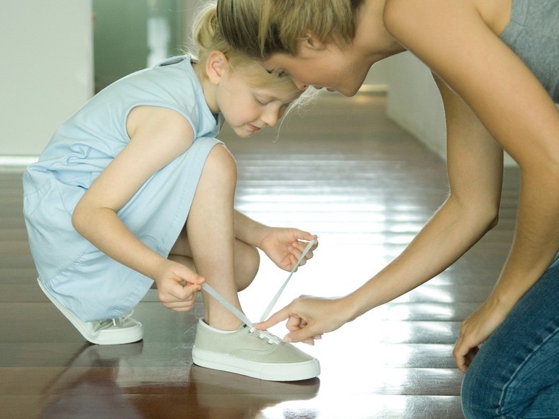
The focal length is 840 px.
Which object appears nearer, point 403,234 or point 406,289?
point 406,289

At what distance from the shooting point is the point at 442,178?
10.9 ft

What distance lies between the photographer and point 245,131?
1.39m

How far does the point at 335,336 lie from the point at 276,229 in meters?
0.23

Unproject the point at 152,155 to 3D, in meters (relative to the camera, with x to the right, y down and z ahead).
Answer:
(-0.20, -0.08, 1.28)

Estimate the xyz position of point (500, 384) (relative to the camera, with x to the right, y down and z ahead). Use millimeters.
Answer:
(273, 217, 1048)

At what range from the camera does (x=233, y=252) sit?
4.39 feet

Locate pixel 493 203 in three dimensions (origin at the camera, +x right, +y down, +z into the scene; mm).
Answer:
(306, -9, 1210)

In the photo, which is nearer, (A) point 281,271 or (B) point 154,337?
(B) point 154,337

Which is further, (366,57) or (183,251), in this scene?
(183,251)

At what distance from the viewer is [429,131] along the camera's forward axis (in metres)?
4.29

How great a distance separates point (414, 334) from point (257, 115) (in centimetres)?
50

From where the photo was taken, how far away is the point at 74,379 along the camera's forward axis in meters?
1.27

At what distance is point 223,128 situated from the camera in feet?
18.0

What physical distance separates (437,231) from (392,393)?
25cm

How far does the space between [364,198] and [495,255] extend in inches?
34.0

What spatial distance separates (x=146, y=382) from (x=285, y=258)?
1.08ft

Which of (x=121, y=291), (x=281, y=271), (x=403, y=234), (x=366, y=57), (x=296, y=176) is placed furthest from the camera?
(x=296, y=176)

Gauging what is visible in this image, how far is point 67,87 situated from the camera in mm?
3516

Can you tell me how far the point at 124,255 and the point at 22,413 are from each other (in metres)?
0.26

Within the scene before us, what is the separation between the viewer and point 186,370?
132 cm

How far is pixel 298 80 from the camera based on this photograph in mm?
1186

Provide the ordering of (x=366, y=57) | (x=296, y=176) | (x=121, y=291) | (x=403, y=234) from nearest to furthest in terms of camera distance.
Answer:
(x=366, y=57) < (x=121, y=291) < (x=403, y=234) < (x=296, y=176)
